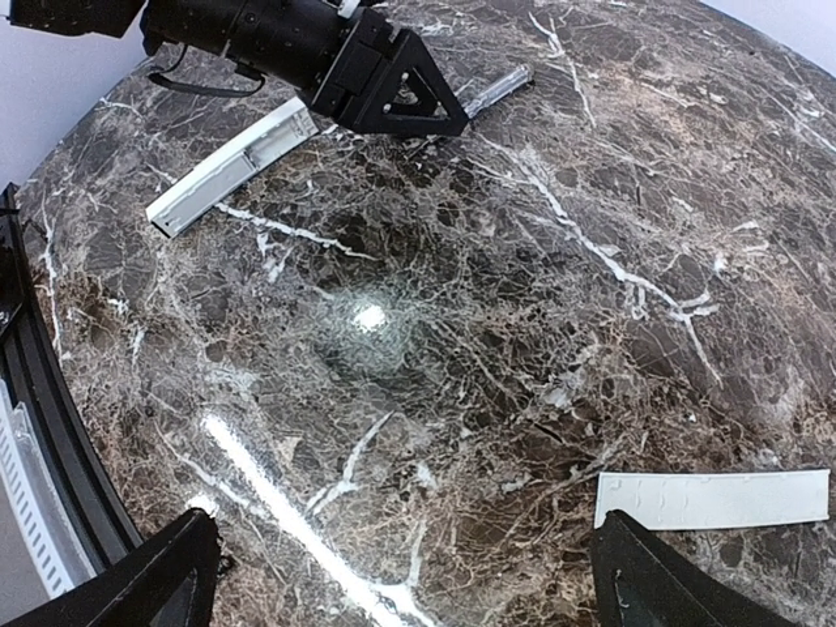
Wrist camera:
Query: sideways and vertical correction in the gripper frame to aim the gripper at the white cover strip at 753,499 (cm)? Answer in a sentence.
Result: To center the white cover strip at 753,499 on the tool axis, the gripper moves 19 centimeters right and 8 centimeters down.
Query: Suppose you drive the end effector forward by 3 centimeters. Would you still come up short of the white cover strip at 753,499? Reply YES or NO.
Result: YES
